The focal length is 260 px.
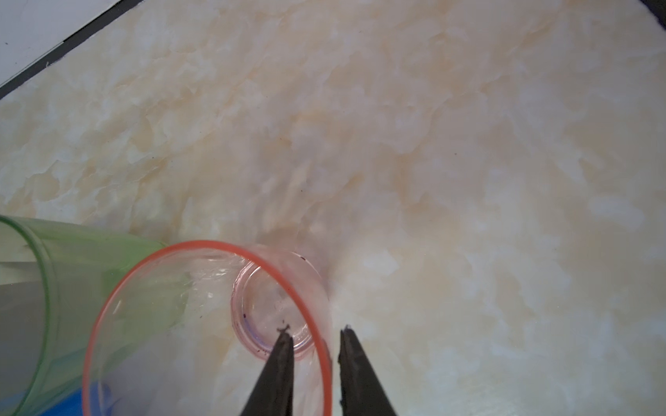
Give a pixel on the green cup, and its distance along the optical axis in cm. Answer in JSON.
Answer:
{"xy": [11, 296], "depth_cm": 13.2}

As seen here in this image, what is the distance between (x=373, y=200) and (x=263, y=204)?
7.4 cm

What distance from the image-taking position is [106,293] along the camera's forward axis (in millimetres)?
114

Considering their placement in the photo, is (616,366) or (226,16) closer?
(616,366)

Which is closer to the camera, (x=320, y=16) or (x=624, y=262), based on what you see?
(x=624, y=262)

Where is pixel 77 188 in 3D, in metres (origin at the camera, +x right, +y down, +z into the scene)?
(-0.210, -0.015, 0.200)

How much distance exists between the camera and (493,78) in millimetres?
169

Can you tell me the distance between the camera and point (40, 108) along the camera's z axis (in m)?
0.213

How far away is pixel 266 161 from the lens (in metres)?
0.183

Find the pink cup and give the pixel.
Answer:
(194,328)

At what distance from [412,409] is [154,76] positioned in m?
0.286

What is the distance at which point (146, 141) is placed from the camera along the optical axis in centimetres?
19.6

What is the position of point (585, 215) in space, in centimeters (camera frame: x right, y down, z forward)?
(14.1, 0.3, 15.8)

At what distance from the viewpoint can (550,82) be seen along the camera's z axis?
165mm

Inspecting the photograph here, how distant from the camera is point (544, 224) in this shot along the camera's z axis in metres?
0.160

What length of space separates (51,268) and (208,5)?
8.20 inches

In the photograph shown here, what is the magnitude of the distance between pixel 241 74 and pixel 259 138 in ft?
0.168

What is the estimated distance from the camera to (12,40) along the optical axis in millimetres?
222
